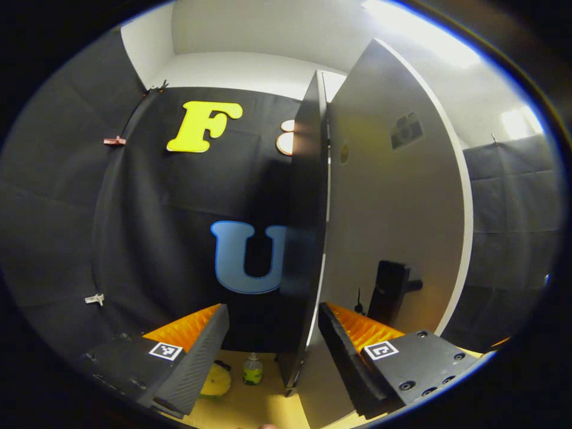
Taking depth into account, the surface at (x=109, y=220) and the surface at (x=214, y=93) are 775 millimeters apart.
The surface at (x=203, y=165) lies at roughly 633 millimeters from the camera.
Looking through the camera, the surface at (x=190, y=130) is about 632 millimeters away.
